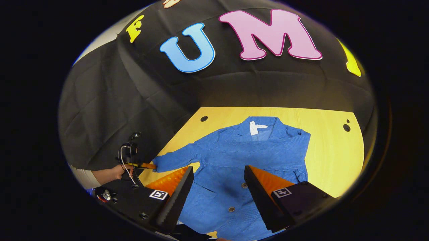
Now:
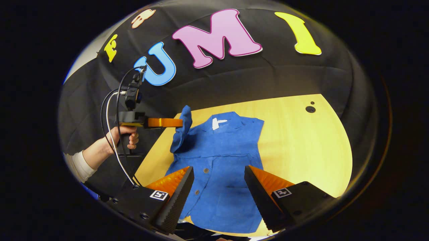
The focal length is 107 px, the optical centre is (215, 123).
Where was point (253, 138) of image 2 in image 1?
[301, 152]
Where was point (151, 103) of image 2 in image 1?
[172, 92]
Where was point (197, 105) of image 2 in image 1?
[229, 101]
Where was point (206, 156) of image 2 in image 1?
hidden
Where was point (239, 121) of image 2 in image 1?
[283, 129]
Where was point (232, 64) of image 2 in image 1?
[287, 64]
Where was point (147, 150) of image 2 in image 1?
[161, 146]
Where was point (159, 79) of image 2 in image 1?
[189, 64]
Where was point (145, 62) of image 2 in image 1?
[176, 43]
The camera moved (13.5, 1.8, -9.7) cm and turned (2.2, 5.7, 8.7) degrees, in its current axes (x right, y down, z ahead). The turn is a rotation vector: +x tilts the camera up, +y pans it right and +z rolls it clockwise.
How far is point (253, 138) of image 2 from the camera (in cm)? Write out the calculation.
Match in image 1: (301, 152)
Lens distortion: too large to triangulate
Depth: about 39.7 cm
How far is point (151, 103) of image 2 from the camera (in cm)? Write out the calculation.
Match in image 1: (172, 92)
Lens distortion: too large to triangulate
Depth: about 86.8 cm
